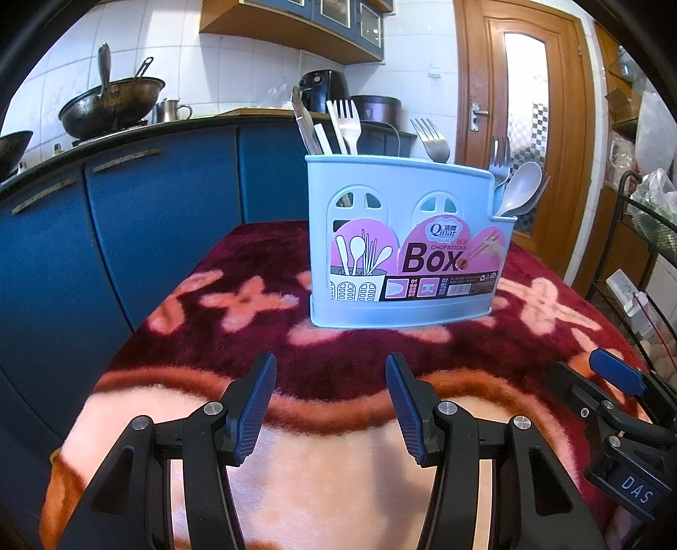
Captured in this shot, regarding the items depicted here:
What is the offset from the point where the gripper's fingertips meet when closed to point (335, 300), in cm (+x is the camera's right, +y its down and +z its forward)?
(0.2, -2.6, 8.3)

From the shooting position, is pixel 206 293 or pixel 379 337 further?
pixel 206 293

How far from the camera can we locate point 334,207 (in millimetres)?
175

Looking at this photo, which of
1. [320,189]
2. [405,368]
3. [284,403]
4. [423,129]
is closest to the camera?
[405,368]

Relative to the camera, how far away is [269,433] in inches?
5.10

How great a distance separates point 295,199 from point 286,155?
0.154 meters

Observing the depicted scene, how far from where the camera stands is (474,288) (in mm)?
219

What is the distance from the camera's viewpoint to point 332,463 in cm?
11.5

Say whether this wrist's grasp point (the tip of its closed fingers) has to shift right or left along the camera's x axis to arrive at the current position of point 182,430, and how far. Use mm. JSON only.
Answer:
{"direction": "left", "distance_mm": 49}

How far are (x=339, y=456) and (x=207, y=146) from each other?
62.5 cm

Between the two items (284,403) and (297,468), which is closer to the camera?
(297,468)

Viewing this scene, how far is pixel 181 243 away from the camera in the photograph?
1.718 ft

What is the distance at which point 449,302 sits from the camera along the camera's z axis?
0.724 ft

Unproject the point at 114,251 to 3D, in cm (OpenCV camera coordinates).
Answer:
(-44.3, -7.7, 38.6)

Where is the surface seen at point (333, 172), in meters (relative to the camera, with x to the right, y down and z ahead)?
(0.000, -0.078, 0.162)

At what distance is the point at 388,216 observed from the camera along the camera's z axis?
17.7cm

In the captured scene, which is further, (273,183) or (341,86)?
(341,86)

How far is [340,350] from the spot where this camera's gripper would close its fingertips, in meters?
0.064

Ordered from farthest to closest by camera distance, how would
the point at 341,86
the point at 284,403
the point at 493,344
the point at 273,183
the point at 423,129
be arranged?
1. the point at 341,86
2. the point at 273,183
3. the point at 423,129
4. the point at 493,344
5. the point at 284,403

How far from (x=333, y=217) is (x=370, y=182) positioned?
36 mm

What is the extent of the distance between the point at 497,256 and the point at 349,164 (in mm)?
157

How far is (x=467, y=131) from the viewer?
116.4 cm

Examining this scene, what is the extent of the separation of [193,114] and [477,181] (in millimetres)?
1126

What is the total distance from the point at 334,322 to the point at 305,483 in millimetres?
139

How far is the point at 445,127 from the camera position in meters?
1.238

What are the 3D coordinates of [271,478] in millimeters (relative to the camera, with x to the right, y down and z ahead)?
(-31, 96, 105)

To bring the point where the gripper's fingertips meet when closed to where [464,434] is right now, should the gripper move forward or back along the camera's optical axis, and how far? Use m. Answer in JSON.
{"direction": "back", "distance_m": 0.070}
